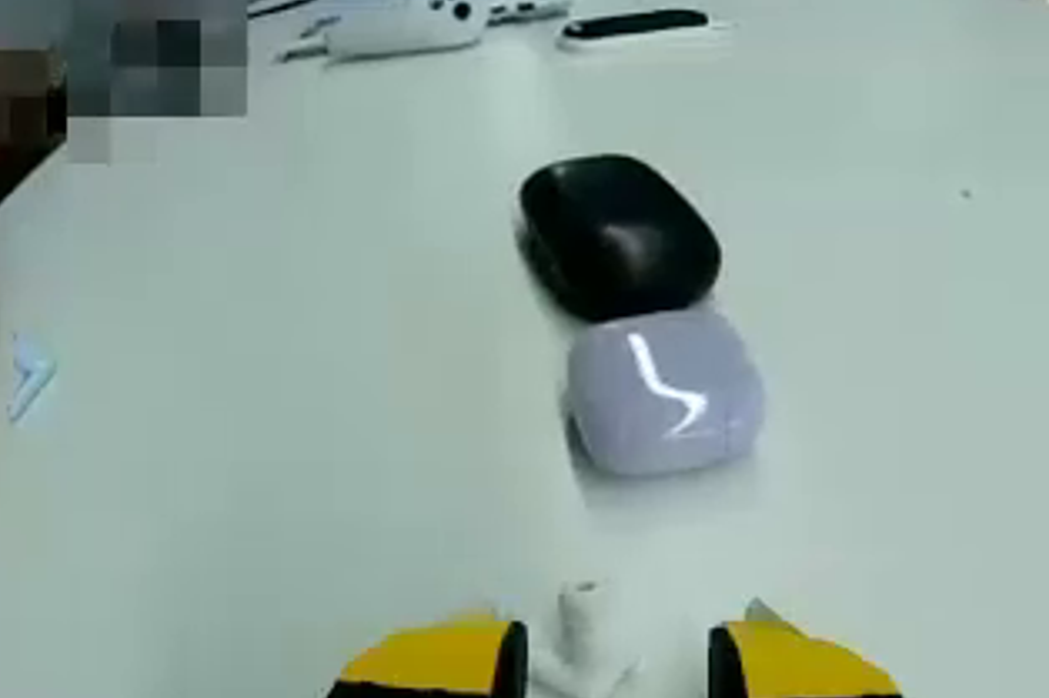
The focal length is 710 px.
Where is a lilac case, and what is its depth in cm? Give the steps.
Location: (666, 395)
Endpoints: (569, 408), (757, 377)
Apparent span = sqrt((757 - 569)^2 + (408 - 377)^2) = 191 px
True span: about 4.8 cm
Distance from the camera = focal length * true span / apparent span = 710 * 4.8 / 191 = 17.8 cm
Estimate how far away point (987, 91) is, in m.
0.43
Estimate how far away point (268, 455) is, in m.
0.18
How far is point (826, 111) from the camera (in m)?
0.39
